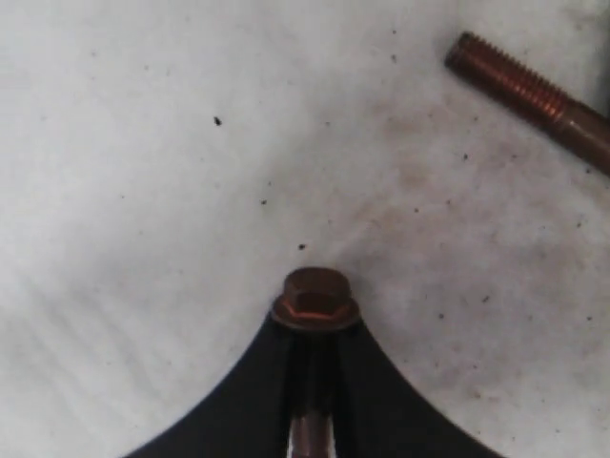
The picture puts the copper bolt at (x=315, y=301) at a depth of 4.4 inches.
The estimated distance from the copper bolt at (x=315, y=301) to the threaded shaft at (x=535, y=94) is 2.7 inches.
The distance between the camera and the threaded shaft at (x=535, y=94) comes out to 4.2 inches.
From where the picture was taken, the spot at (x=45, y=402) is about 5.3 inches away.
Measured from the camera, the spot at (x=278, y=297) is 4.7 inches away.
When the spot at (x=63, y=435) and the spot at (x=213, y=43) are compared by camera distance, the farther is the spot at (x=63, y=435).
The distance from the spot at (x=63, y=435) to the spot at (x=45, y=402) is 0.4 inches.
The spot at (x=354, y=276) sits 4.9 inches from the camera.
